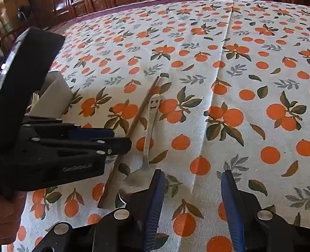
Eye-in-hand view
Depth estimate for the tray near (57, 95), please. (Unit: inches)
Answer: I'd say 12.3 in.
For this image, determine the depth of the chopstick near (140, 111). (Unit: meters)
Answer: Close to 0.273 m.
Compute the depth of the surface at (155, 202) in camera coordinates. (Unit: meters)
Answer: The depth is 0.096 m.
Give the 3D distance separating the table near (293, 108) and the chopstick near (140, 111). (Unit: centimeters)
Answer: Just about 19.8 cm.
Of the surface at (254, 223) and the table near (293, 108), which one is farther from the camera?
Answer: That would be the table near (293, 108).
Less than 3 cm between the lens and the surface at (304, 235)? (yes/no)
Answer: No.
